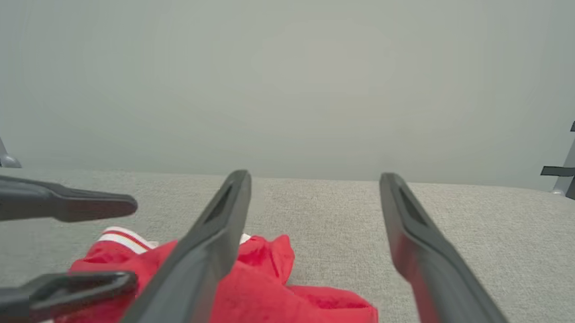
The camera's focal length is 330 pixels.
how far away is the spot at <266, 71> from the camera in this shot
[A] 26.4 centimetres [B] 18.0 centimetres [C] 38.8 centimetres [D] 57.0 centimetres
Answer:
D
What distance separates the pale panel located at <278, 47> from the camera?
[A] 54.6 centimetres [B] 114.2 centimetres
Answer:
A
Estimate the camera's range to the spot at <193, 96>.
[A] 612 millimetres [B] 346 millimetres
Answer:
A
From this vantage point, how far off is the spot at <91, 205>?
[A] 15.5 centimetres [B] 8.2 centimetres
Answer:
A
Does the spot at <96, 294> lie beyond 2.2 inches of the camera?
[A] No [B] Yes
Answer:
B
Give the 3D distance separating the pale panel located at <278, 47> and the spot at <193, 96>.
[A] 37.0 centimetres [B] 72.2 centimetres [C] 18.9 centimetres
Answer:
C
